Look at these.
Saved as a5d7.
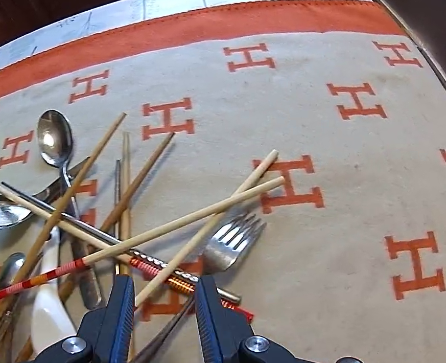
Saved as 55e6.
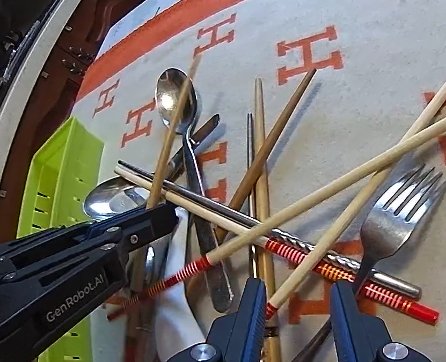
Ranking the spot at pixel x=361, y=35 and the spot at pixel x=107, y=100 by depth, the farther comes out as the spot at pixel x=107, y=100.
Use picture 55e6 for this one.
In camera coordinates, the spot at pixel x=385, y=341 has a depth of 3 in.
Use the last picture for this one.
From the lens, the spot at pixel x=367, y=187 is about 6 in away.
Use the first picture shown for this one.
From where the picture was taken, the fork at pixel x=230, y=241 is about 8 in away.
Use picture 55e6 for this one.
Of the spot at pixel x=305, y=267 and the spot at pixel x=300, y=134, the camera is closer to the spot at pixel x=305, y=267.
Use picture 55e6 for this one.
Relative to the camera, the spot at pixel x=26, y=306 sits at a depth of 4 in.
